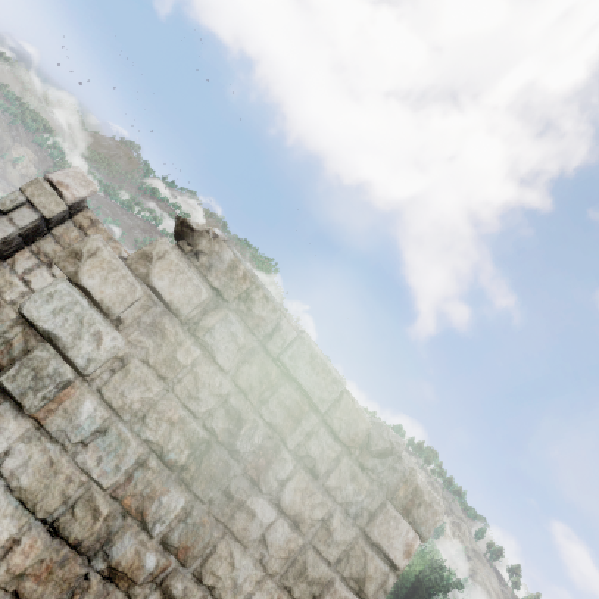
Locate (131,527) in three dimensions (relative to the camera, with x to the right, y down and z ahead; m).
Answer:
(-1.32, 1.81, 4.11)

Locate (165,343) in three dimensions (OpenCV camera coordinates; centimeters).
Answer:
(-113, 36, 422)

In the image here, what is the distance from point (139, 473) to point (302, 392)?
1545 mm

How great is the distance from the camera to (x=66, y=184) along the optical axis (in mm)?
7606

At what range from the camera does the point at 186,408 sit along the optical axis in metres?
4.29

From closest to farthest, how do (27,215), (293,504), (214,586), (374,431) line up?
(214,586) → (293,504) → (374,431) → (27,215)

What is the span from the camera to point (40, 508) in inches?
152

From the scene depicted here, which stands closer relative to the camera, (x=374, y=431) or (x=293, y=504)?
(x=293, y=504)

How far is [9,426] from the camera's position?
378 cm

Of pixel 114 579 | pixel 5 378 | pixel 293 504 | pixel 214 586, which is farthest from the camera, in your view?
pixel 293 504

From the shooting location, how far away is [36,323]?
3.78 m

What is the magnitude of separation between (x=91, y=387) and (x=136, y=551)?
1.36 metres

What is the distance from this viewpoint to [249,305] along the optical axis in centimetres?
453

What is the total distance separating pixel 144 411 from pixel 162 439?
0.28 meters

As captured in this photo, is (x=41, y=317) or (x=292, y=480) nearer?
(x=41, y=317)

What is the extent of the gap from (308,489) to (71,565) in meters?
1.98

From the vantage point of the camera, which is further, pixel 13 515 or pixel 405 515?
pixel 405 515

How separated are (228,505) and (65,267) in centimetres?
247

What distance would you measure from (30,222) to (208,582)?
18.7ft

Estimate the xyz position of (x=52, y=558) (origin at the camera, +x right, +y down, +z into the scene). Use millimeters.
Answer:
(-1811, 1901, 3895)

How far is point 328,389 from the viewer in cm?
482

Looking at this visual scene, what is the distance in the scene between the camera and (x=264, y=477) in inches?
180

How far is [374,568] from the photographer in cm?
504
